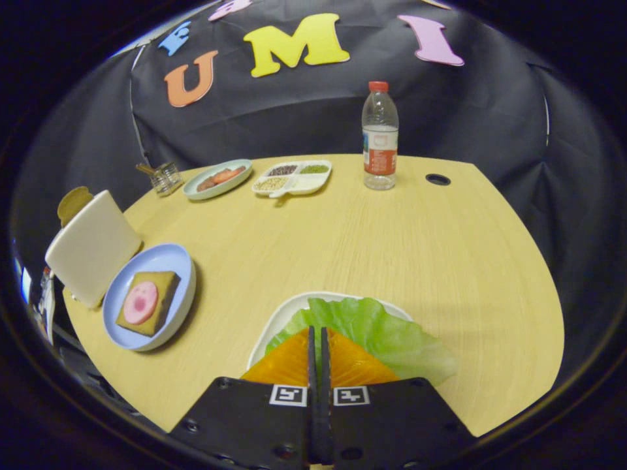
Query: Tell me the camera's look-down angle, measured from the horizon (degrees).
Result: 42
